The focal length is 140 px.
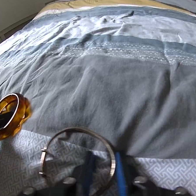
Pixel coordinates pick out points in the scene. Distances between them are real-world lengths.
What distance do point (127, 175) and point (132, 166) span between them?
1.1 centimetres

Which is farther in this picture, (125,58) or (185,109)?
(125,58)

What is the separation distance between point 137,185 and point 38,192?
61 millimetres

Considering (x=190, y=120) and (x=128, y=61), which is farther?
(x=128, y=61)

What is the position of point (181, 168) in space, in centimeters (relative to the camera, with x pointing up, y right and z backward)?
(-5.2, 6.5, -7.9)

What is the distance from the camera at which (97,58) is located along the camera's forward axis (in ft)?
0.712

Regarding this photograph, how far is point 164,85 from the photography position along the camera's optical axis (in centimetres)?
14.9

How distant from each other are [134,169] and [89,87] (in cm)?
11.0

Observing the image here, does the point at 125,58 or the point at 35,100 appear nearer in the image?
the point at 35,100

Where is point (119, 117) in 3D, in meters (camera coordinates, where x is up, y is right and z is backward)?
(-0.018, 0.020, -0.126)

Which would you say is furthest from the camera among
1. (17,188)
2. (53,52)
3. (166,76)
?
(53,52)

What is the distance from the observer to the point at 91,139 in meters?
0.114

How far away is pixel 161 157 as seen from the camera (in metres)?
0.090

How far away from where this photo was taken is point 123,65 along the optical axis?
19.2 cm

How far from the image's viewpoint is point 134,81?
16.1 cm

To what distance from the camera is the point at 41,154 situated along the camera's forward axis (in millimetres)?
110

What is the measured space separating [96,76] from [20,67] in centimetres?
19.0

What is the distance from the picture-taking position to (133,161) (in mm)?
93

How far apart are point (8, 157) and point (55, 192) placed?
93mm

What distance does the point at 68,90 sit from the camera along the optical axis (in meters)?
0.166

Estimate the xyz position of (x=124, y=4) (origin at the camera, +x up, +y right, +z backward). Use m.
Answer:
(0.669, 0.167, -0.770)

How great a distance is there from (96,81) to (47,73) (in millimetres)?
88

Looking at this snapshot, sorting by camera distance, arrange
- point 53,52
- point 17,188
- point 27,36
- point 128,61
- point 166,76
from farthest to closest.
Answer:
point 27,36 → point 53,52 → point 128,61 → point 166,76 → point 17,188
